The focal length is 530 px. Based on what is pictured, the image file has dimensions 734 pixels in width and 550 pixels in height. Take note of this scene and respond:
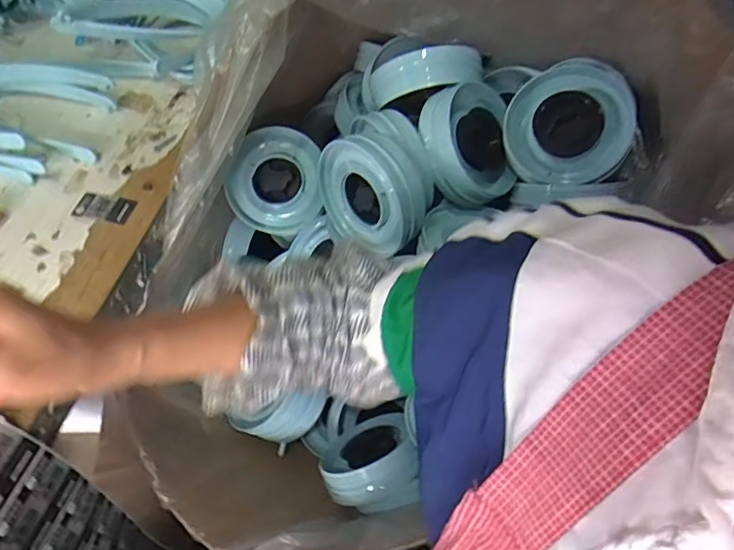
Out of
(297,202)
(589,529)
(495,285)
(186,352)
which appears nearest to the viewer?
(589,529)

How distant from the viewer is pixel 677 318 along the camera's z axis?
0.664 feet

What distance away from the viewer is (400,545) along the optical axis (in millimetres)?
492

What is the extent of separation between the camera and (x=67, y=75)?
2.013 feet

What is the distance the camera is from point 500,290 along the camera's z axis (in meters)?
0.25

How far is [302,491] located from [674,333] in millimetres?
610

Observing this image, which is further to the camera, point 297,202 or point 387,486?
point 297,202

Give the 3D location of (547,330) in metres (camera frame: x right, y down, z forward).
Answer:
(0.079, 0.025, 0.234)

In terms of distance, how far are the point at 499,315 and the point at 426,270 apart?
0.07 meters

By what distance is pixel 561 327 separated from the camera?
22.9cm

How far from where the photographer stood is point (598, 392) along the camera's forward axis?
0.21m

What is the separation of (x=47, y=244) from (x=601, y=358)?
1.623ft

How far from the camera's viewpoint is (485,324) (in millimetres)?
262

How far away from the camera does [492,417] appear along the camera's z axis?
26.0cm

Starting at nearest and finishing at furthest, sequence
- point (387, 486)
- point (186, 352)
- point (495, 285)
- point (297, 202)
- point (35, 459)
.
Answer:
point (495, 285), point (186, 352), point (35, 459), point (387, 486), point (297, 202)

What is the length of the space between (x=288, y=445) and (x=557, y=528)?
22.32 inches

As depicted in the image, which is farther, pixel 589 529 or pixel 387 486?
pixel 387 486

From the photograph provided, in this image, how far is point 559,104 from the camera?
0.57m

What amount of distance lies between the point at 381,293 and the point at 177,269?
334 millimetres

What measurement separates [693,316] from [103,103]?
2.114 ft

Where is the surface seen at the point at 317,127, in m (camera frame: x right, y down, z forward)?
(-0.076, -0.228, 0.820)

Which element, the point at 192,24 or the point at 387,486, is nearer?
the point at 387,486

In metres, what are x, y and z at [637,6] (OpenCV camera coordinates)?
(0.245, -0.244, 0.482)
